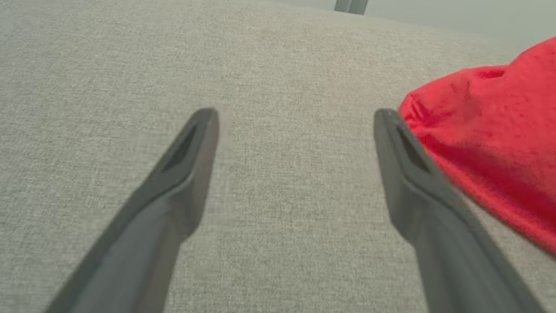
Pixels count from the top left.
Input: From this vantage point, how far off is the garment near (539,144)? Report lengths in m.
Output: 0.218 m
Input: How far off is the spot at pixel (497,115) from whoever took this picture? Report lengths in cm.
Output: 23.2 cm
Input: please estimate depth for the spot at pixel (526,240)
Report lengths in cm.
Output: 23.5 cm
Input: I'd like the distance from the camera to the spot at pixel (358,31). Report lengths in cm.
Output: 40.3 cm
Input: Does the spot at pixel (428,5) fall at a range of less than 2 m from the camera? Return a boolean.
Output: True
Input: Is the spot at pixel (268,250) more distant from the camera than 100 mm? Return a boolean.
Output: True
